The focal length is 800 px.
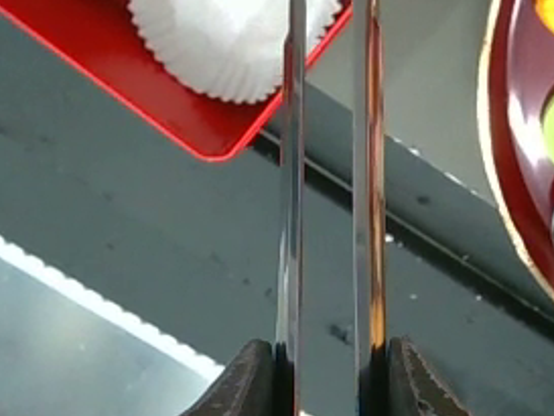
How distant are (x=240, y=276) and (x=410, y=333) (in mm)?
87

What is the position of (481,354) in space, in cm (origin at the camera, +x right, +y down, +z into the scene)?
(10.1, 7.2, 38.1)

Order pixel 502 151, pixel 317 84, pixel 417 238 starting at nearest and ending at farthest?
pixel 502 151
pixel 317 84
pixel 417 238

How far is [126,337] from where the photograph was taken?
1.378 feet

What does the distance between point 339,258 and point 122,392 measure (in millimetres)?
153

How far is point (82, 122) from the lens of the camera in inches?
14.40

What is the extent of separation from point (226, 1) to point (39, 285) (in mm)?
181

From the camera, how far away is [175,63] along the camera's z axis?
0.32 metres

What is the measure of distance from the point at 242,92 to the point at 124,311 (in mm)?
146

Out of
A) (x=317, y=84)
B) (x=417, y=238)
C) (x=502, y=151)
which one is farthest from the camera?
(x=417, y=238)

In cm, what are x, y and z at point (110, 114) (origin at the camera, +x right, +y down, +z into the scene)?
(-7.2, -4.1, 36.1)

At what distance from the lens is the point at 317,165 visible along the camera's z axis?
0.37m

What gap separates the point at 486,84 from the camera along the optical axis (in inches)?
11.48

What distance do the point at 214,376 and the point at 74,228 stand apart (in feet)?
0.34

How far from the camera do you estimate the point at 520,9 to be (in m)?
0.29

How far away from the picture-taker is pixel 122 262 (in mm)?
396

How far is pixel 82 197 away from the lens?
0.38 m

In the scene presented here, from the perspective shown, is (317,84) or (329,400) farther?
(329,400)

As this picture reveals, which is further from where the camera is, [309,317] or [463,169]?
[309,317]

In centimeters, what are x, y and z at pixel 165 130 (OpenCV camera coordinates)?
(-3.9, -2.7, 28.9)

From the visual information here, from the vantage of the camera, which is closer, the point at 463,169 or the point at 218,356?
the point at 463,169

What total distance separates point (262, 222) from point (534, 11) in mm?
151

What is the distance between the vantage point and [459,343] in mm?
381
